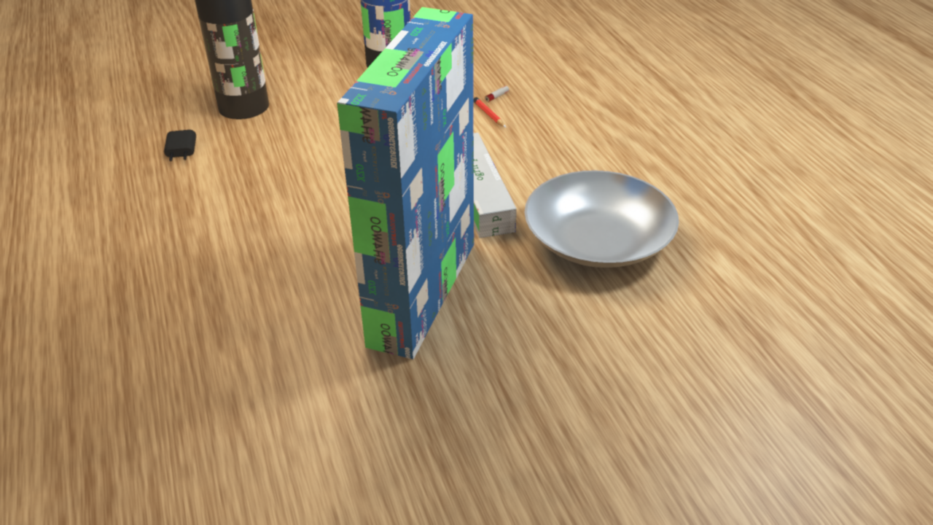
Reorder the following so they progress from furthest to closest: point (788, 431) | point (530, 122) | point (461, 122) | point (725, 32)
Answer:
1. point (725, 32)
2. point (530, 122)
3. point (461, 122)
4. point (788, 431)

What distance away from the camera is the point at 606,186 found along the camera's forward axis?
1130 mm

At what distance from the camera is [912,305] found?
992 mm

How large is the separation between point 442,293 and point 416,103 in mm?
269

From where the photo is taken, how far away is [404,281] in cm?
86.4

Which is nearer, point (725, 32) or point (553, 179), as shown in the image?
point (553, 179)

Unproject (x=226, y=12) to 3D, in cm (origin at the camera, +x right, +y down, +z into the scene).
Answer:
(-32.7, -34.1, 120.6)

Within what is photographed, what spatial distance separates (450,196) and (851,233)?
514 mm

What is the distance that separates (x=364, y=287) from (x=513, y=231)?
270mm

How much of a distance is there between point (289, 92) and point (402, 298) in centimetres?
61.2

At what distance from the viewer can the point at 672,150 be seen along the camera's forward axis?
123.8 centimetres

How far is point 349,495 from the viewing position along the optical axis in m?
0.81

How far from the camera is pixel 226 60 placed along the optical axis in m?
1.25

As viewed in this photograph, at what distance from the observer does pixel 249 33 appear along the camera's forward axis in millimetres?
1245

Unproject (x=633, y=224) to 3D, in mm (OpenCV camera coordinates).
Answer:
(208, -48, 1101)

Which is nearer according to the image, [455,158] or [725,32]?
[455,158]

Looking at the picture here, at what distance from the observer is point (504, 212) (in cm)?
107.4
